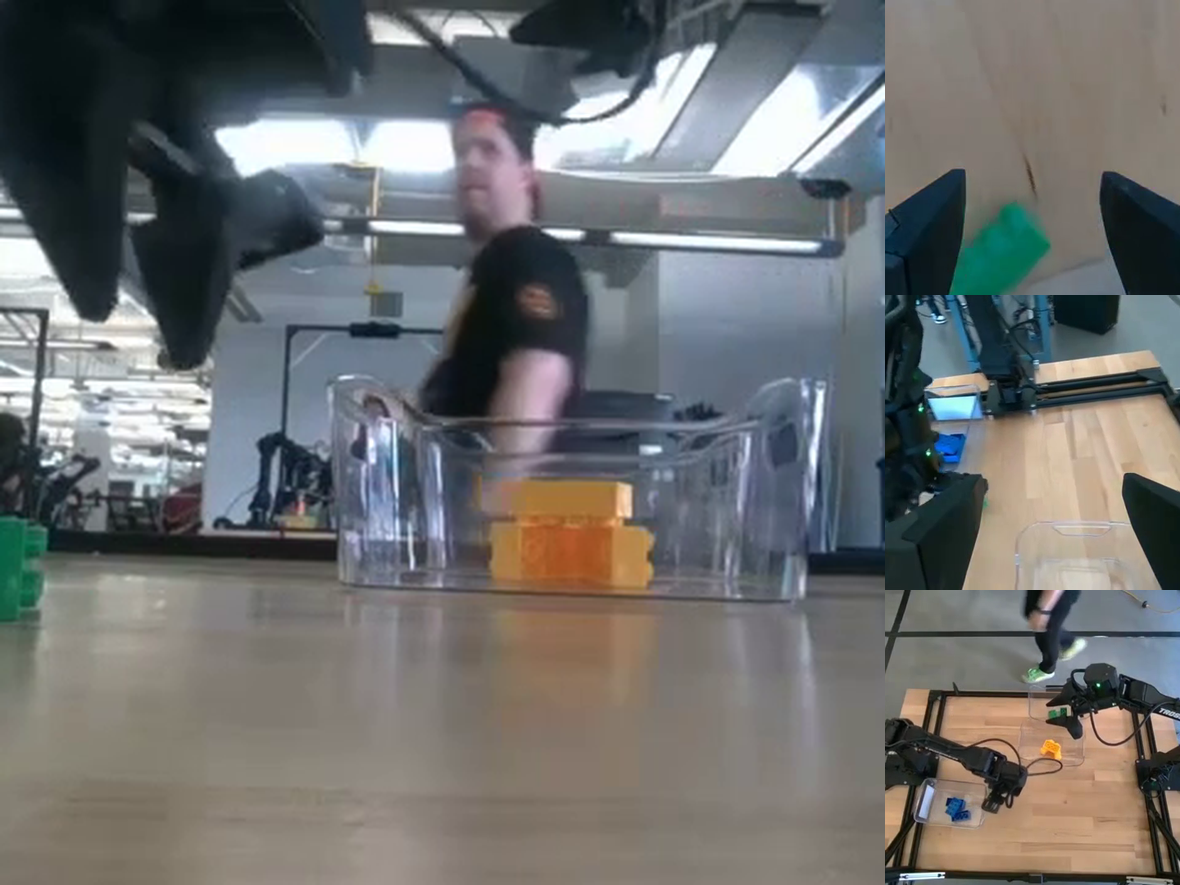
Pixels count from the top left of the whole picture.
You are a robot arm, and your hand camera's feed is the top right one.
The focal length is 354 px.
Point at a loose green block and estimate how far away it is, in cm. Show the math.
Position in the image: (1000, 252)
Edges: (968, 247), (1013, 288)
Span in pixels = √((1013 - 968)² + (288 - 247)²) = 61 px
Real span ≈ 3.7 cm
Distance from the camera = focal length × real span / span in pixels = 354 × 3.7 / 61 = 21.5 cm
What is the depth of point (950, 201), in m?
0.083
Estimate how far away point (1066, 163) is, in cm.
21.7
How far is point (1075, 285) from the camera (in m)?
0.217
